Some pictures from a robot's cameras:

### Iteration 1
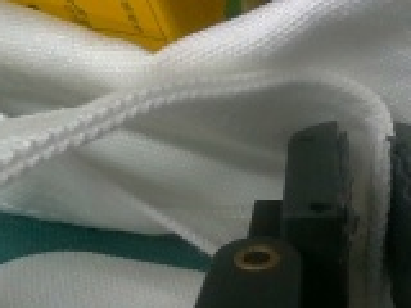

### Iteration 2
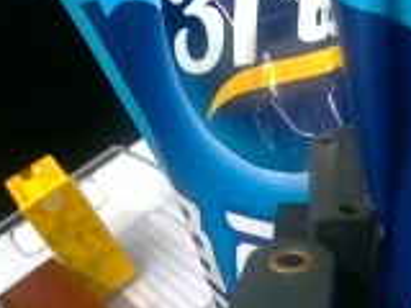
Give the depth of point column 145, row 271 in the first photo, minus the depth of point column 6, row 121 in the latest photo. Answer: -46.0 inches.
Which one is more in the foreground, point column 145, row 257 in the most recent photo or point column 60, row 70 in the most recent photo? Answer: Point column 145, row 257 in the most recent photo.
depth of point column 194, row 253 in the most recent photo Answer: 19.2 inches.
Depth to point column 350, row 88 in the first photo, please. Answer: 3.5 inches.
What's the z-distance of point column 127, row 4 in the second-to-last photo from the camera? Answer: 4.0 inches.
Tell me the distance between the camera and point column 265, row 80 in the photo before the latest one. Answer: 3.4 inches.
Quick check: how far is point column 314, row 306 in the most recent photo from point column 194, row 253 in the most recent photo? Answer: 17.0 inches.
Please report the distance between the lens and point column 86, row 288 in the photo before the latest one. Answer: 4.4 inches.
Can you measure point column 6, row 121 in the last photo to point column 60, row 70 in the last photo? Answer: 6.1 inches.
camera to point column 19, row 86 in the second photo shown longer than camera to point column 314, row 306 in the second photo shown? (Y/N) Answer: Y.
